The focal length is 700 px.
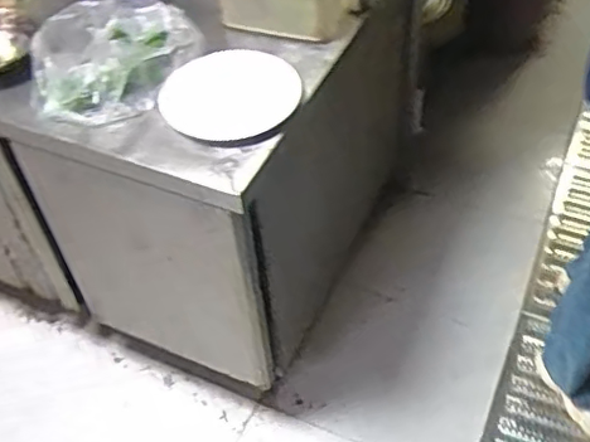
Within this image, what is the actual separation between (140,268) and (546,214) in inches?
45.31

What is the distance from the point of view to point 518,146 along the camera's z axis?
7.902 ft

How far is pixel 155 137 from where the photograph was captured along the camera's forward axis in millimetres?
1102

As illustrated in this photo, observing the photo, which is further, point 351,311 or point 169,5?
point 351,311

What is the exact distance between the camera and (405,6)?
5.295 feet

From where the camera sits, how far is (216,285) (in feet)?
4.333

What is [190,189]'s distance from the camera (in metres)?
1.083

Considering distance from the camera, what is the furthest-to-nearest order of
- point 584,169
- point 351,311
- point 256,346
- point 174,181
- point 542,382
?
point 584,169 → point 351,311 → point 542,382 → point 256,346 → point 174,181

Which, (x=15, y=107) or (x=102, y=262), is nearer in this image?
(x=15, y=107)

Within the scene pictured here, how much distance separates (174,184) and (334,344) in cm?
83.1

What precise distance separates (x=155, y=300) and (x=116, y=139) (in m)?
0.472

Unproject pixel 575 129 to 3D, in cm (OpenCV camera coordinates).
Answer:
(90.8, -29.8, 229.6)

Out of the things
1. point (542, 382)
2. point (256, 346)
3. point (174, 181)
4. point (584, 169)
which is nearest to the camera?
point (174, 181)

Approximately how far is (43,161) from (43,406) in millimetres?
791

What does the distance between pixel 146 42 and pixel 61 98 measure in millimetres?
180

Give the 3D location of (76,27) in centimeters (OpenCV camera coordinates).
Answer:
(-37.9, -33.6, 120.9)

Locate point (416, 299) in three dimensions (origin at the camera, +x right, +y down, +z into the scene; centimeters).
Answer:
(31.6, 20.3, 184.1)

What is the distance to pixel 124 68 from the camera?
42.87 inches

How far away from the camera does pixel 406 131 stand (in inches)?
74.37

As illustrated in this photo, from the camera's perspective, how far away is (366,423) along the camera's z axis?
1.636 metres

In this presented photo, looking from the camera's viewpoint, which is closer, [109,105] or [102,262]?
[109,105]

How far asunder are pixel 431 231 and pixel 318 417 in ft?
1.990

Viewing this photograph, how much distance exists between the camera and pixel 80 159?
3.837 feet
